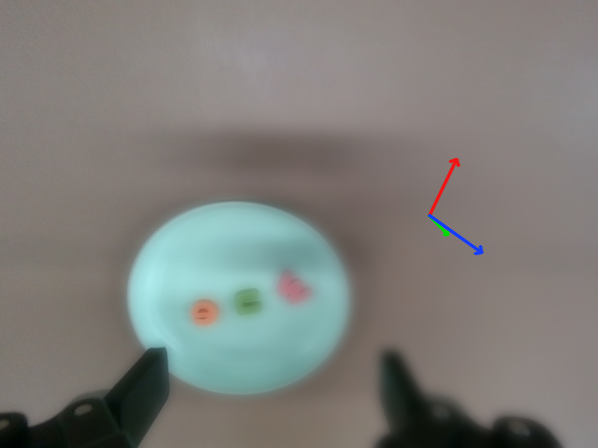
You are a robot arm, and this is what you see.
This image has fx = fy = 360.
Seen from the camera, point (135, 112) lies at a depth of 300mm.
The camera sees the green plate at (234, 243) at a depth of 334mm.
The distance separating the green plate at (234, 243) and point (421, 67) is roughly 223mm.
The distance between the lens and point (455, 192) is 334mm.
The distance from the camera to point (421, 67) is 300mm.
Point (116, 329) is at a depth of 360mm.
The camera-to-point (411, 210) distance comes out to 338mm.
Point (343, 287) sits 330mm from the camera.
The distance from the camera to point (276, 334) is 364mm.
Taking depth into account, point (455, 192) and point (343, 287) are 136mm apart.
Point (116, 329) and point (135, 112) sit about 214mm from each other.
